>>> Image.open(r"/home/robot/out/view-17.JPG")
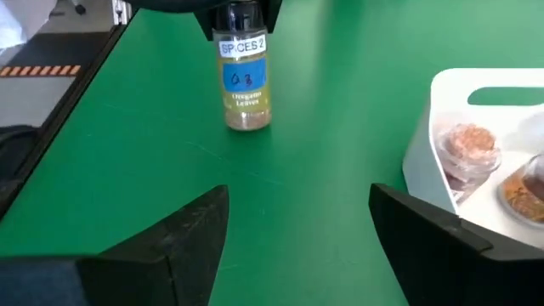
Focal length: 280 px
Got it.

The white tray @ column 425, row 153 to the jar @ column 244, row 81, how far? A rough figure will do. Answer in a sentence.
The 3D distance between the white tray @ column 425, row 153 and the jar @ column 244, row 81 comes to 0.14 m.
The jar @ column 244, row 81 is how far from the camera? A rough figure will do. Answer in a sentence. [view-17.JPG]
The jar @ column 244, row 81 appears at a camera distance of 0.22 m.
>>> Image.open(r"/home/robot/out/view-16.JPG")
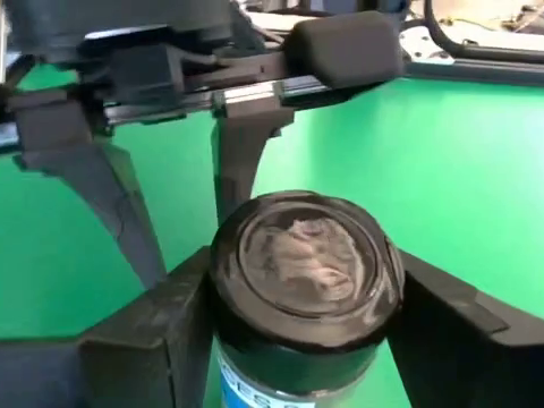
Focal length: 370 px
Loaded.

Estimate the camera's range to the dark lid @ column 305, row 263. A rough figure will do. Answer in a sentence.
The depth of the dark lid @ column 305, row 263 is 0.08 m.
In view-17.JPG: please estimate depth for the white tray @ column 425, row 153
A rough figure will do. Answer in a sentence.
From the look of it, the white tray @ column 425, row 153 is 0.18 m from the camera.
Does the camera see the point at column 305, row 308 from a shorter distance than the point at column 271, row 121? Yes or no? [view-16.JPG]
yes
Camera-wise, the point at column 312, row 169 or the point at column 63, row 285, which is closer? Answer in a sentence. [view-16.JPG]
Checking the point at column 312, row 169 against the point at column 63, row 285, the one with less depth is the point at column 63, row 285.
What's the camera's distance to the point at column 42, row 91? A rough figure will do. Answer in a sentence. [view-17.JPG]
The estimated depth of the point at column 42, row 91 from the camera is 0.32 m.
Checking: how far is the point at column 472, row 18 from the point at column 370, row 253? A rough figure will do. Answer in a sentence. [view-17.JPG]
Taking depth into account, the point at column 472, row 18 and the point at column 370, row 253 are 0.39 m apart.
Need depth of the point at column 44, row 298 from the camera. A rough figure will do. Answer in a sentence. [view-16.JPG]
The z-distance from the camera to the point at column 44, row 298 is 0.18 m.
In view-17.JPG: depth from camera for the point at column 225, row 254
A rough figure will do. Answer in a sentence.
The distance between the lens and the point at column 225, row 254 is 0.20 m.
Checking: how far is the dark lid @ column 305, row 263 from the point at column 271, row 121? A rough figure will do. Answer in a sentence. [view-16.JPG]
A string stretched from the dark lid @ column 305, row 263 to the point at column 271, row 121 would measure 0.07 m.
